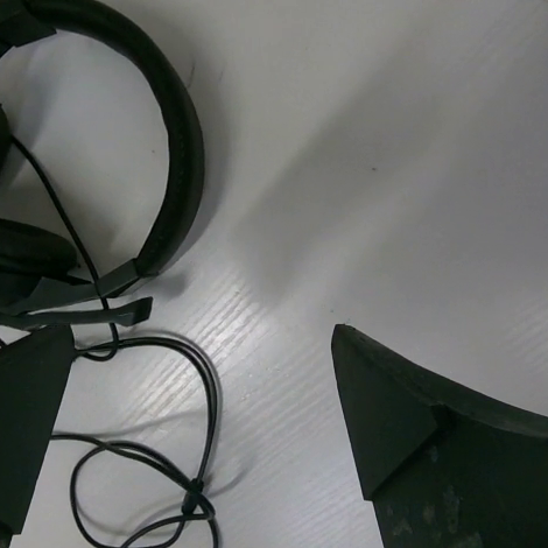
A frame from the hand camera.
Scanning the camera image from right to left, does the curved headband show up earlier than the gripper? No.
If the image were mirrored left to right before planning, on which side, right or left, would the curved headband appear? Right.
